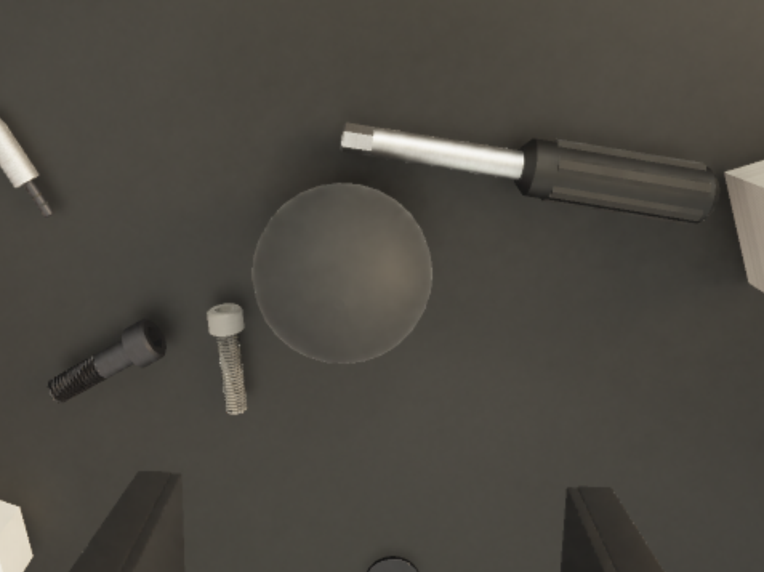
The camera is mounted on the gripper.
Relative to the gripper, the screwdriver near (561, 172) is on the right.
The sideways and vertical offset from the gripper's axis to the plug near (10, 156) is 123 mm to the left and 46 mm up.
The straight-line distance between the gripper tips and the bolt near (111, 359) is 165 mm.
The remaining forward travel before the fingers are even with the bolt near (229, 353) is 137 mm.
